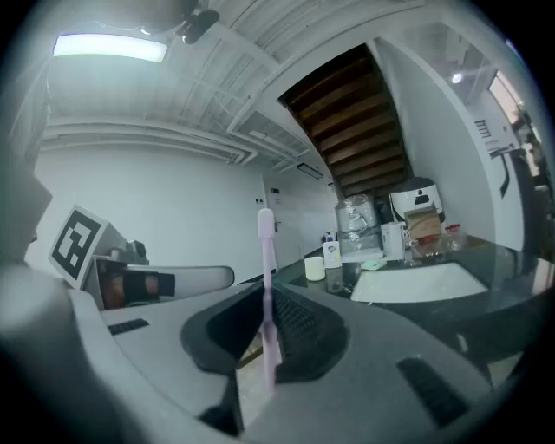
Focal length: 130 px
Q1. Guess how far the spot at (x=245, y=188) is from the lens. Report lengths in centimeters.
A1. 247.5 cm.

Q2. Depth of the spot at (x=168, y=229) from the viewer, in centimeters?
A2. 148.8 cm.

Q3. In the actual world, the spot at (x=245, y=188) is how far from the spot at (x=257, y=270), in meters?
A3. 1.557 m.

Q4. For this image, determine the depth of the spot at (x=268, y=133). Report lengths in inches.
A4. 84.8 in.

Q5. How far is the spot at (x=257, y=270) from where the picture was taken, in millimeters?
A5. 2296 mm.

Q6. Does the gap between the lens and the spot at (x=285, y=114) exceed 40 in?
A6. Yes.

